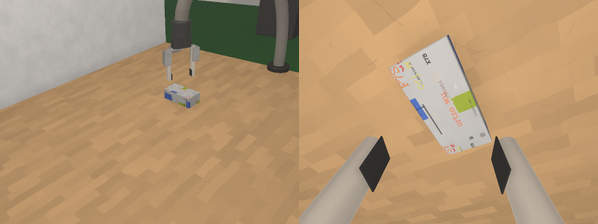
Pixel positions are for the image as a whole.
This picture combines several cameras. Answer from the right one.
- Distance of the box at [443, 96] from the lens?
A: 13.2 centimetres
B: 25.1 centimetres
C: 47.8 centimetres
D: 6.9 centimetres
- A
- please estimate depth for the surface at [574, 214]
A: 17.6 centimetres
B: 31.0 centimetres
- B
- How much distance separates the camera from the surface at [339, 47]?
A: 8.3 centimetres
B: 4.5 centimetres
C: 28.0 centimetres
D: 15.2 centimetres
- D
